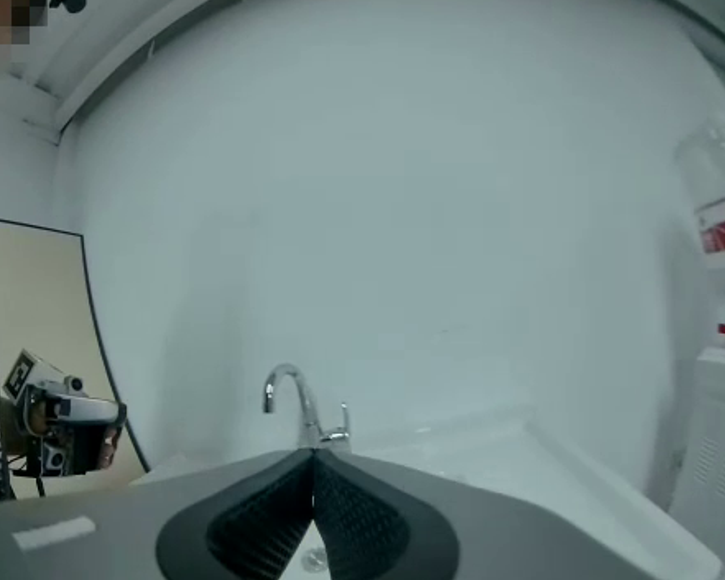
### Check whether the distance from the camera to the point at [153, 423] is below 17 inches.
Nope.

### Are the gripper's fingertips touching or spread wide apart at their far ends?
Touching

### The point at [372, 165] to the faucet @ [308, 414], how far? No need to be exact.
25 inches.

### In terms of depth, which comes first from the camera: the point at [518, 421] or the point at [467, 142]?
The point at [518, 421].

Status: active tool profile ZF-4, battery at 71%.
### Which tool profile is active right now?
The active tool profile is ZF-4.

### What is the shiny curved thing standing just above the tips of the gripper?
It is a chrome faucet with a curved spout.

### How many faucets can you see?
There is one faucet.

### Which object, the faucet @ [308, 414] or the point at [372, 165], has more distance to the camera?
The point at [372, 165].

